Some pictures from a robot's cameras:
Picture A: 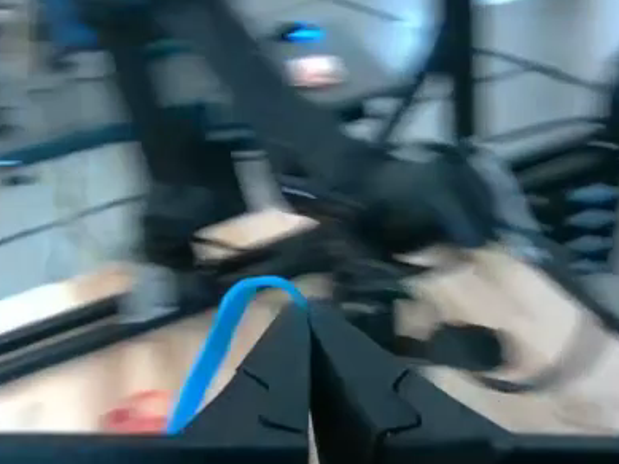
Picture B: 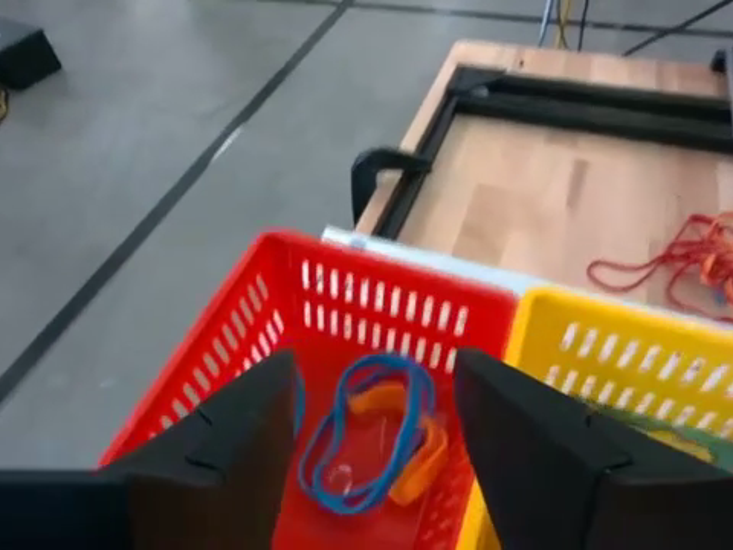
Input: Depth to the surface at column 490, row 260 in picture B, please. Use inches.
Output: 18.0
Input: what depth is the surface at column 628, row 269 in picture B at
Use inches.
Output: 17.4
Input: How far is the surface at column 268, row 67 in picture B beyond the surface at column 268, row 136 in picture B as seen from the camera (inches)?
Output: 15.4
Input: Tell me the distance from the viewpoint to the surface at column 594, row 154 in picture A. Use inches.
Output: 27.6
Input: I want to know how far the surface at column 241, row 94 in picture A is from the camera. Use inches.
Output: 15.1
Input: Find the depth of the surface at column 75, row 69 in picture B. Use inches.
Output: 104.2
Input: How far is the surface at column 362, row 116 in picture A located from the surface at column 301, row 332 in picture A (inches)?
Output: 34.0
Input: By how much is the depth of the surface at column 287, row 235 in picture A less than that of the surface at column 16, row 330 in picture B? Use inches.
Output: 32.9
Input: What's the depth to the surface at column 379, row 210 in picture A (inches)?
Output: 15.0
